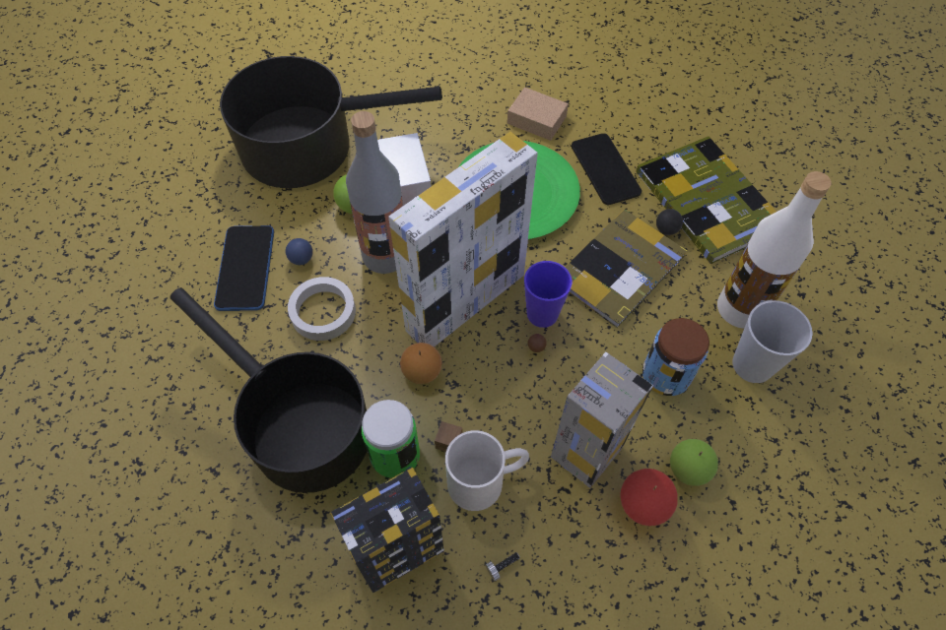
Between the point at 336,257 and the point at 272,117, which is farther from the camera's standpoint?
the point at 272,117

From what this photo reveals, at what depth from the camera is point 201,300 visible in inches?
46.60

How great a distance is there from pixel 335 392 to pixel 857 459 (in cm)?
74.6

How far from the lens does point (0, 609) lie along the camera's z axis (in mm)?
952

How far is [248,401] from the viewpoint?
1026 millimetres

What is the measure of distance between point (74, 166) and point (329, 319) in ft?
1.86

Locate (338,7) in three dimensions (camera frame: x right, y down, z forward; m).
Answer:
(-0.274, -0.627, 1.539)

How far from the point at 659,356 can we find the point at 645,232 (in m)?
0.28

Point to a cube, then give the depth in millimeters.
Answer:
[446,435], 1040 millimeters

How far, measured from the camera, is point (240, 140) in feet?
4.00

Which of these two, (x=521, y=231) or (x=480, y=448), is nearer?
(x=480, y=448)

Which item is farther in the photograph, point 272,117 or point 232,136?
point 272,117

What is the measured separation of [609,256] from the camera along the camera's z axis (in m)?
1.21

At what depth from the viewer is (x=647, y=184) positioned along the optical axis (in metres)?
1.30

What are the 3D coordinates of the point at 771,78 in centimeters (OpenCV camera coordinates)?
(56.8, -45.2, 144.0)

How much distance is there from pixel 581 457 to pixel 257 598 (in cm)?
45.1

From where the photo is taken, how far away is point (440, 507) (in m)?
1.02

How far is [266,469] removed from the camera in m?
0.96
